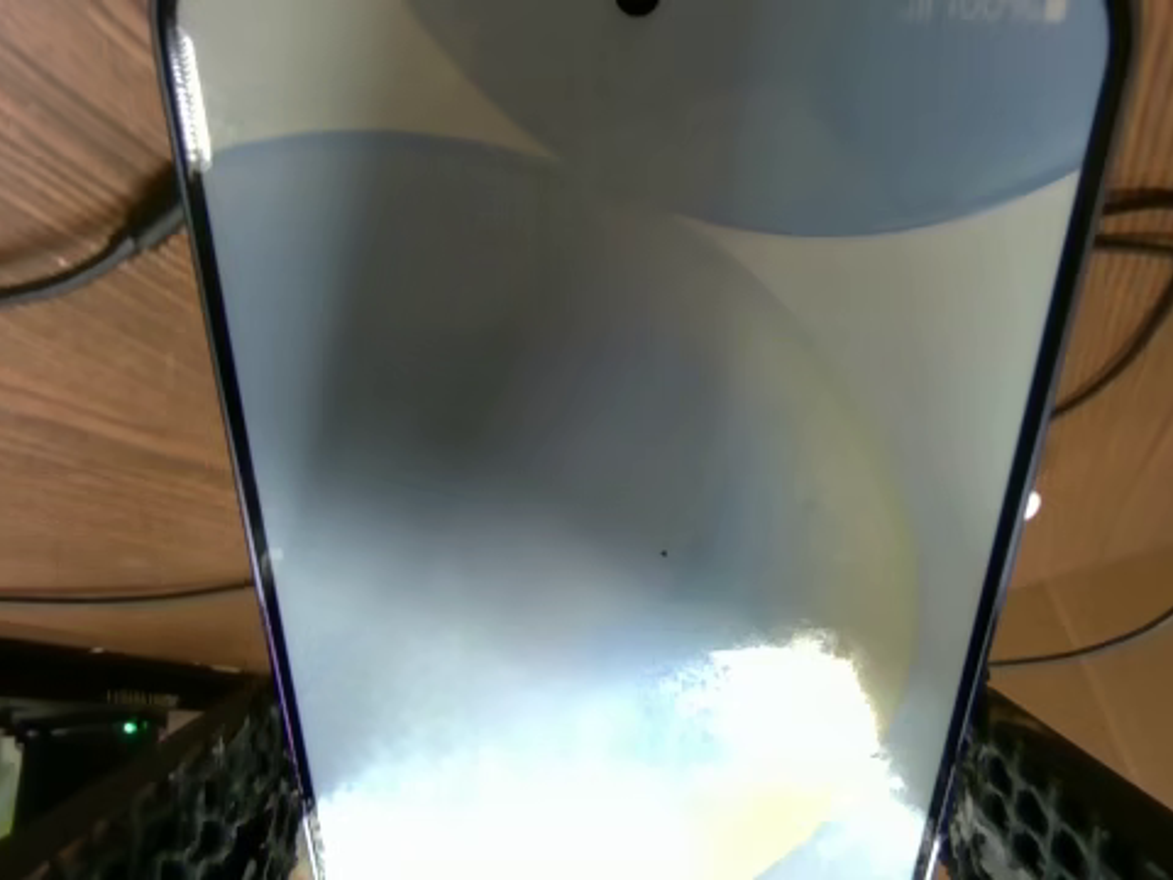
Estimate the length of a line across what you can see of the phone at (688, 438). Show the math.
Real span ≈ 7.6 cm
Edges: (230, 438), (1039, 438)
Span in pixels = 1039 - 230 = 809 px
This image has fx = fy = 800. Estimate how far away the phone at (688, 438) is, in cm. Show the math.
Depth = focal length * real span / span in pixels = 800 * 7.6 / 809 = 7.5 cm
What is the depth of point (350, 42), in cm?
6.2
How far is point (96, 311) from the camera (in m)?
0.205
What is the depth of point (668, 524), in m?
0.079
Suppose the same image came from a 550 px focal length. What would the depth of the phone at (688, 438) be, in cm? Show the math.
Depth = focal length * real span / span in pixels = 550 * 7.6 / 809 = 5.2 cm
